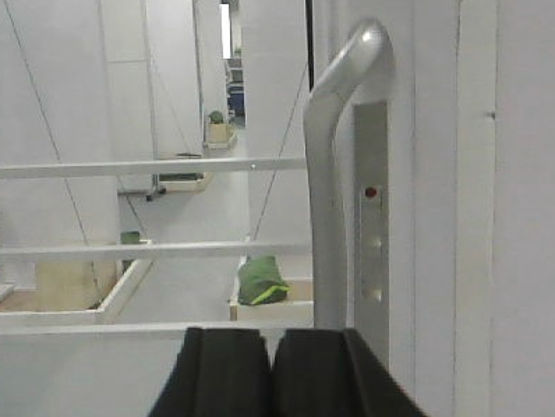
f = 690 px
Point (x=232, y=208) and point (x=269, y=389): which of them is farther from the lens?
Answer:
Point (x=232, y=208).
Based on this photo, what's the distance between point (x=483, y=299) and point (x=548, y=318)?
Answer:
Approx. 2.2 in.
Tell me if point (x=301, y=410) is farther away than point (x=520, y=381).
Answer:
Nope.
